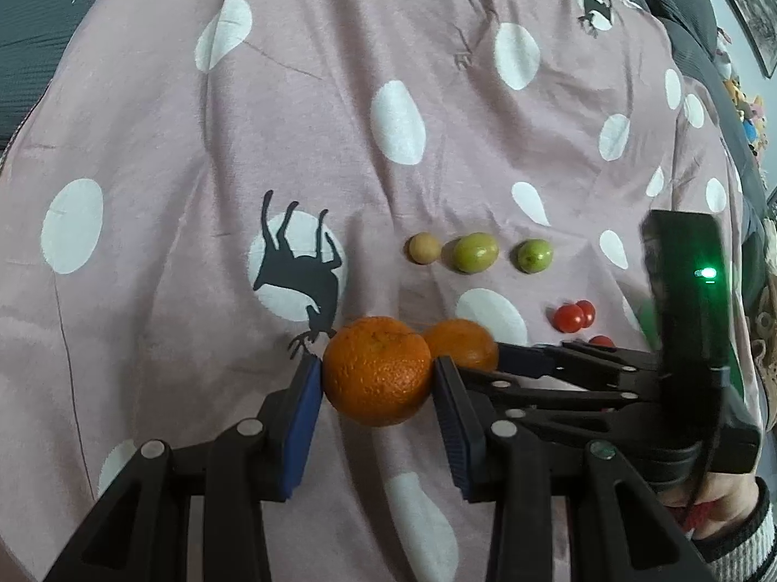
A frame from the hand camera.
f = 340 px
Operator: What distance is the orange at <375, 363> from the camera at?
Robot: approx. 10.7 centimeters
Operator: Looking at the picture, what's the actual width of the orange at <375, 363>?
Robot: approx. 3.7 centimeters
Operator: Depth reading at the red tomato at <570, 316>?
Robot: approx. 26.8 centimeters
